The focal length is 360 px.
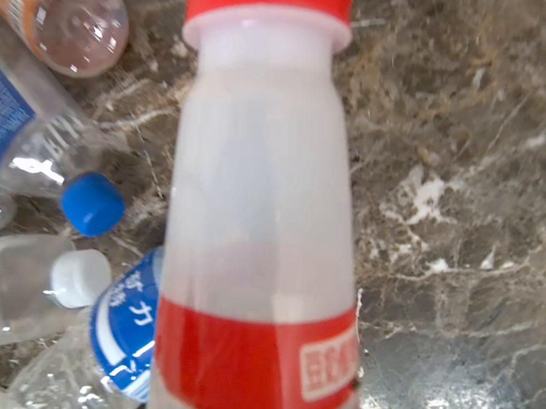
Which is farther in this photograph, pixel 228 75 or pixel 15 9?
pixel 15 9

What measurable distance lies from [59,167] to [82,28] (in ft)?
0.24

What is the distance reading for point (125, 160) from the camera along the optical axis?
23.2cm

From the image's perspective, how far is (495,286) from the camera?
0.19 meters

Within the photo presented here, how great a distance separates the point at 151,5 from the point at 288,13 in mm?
205

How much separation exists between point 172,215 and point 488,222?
176 millimetres

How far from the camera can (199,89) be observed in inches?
2.80

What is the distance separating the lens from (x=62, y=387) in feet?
0.56

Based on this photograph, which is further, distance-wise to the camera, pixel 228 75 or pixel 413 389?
pixel 413 389

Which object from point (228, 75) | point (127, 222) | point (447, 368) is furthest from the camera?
point (127, 222)

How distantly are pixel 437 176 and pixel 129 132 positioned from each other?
188 mm

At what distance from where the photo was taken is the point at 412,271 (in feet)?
0.64

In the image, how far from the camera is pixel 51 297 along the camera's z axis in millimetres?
190

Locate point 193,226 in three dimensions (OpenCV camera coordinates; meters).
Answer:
(-0.015, 0.004, 0.065)

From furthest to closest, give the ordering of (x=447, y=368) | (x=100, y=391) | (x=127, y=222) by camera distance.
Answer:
(x=127, y=222)
(x=447, y=368)
(x=100, y=391)

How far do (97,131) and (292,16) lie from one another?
200 mm

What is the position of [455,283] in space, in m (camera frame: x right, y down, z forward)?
(0.093, 0.039, 0.191)

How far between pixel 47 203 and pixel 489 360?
286 mm

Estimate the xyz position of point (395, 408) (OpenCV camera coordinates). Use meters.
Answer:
(0.065, 0.103, 0.193)

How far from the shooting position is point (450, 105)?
0.20 metres

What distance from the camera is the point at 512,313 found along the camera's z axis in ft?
0.61

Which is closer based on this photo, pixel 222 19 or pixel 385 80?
pixel 222 19

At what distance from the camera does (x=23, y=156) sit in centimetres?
18.5
